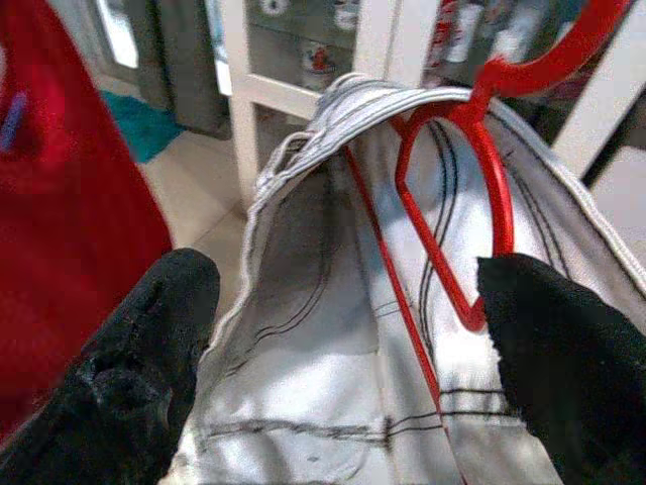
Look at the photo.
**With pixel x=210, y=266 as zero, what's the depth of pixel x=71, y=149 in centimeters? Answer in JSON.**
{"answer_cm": 20.2}

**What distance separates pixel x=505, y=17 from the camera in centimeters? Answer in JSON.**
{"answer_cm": 63.4}

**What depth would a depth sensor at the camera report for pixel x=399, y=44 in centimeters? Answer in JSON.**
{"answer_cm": 67.4}

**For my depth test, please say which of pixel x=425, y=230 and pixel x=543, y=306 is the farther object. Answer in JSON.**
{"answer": "pixel x=425, y=230"}

